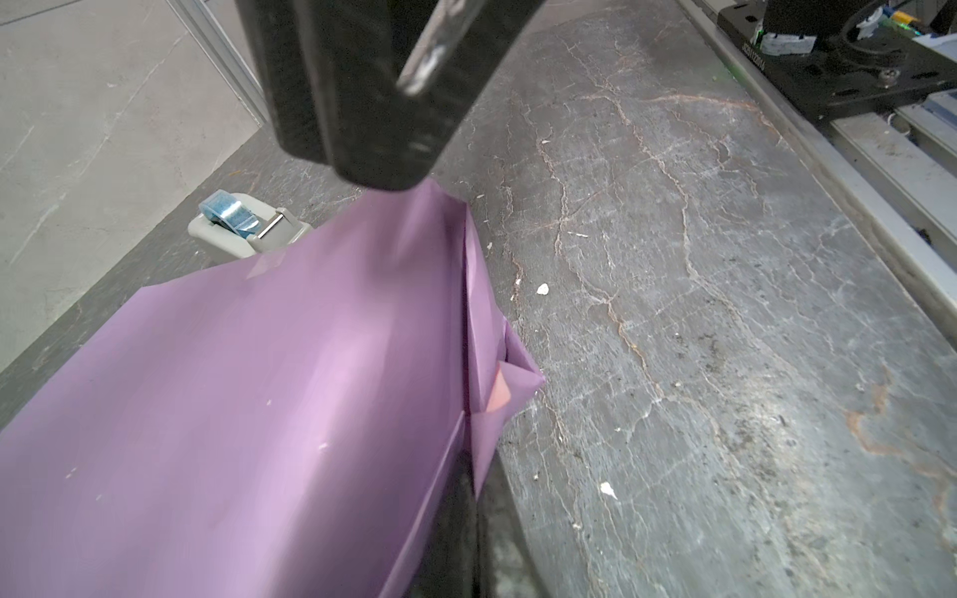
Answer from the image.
For alignment with the lilac sheet @ column 231, row 455, is a rightward move of the end effector required? Reply YES or NO. -> NO.
Before grasping, in my camera's picture, do I need to go up or down to point straight at the lilac sheet @ column 231, row 455? -> Up.
How far into the scene is the lilac sheet @ column 231, row 455, counting from the camera? Answer in cm. -> 8.1 cm.
